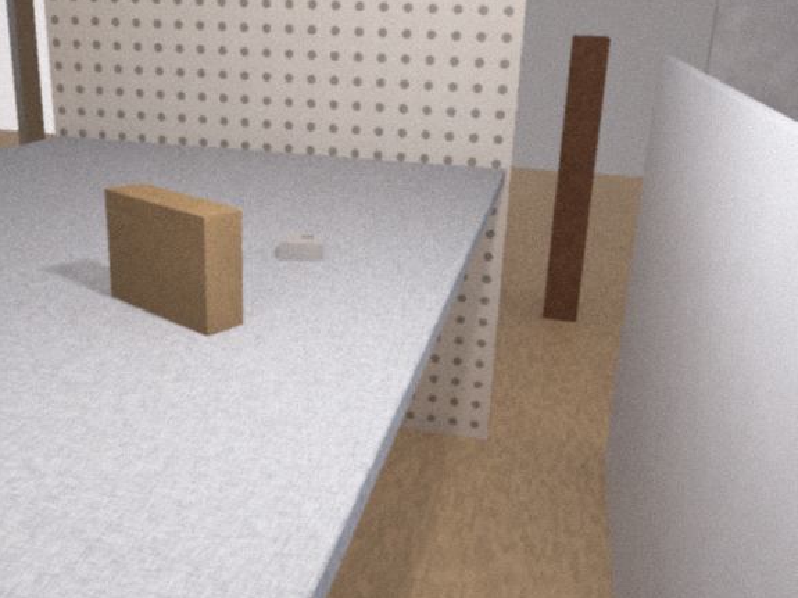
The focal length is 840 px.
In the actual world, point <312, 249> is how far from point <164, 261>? 0.284 meters
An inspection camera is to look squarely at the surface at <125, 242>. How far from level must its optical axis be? 0 deg
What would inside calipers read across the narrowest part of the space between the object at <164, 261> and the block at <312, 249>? 0.195 meters
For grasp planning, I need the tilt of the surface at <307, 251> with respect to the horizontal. 90 deg
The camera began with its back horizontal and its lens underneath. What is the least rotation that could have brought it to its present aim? 70 deg
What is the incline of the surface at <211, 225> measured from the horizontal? 90 deg
